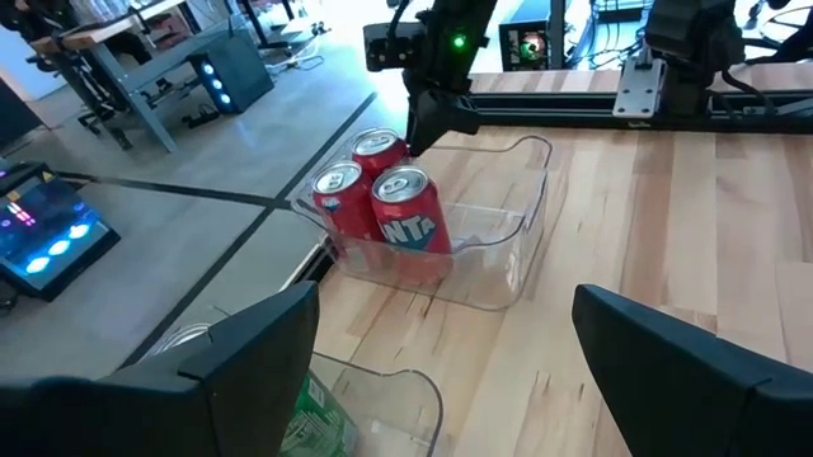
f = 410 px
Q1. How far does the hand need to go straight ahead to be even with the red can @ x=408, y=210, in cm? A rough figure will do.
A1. 27 centimeters.

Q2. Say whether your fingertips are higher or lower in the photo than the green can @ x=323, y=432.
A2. Higher.

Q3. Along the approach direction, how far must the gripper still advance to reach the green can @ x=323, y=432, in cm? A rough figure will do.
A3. 13 centimeters.

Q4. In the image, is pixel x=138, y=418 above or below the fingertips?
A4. Below.

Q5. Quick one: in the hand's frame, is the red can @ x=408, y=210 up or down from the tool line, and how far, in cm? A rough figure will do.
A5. 5 centimeters down.

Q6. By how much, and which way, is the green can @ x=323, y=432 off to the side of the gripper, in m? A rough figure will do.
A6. 0.07 meters to the left.

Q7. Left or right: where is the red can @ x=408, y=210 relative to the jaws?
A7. Left.

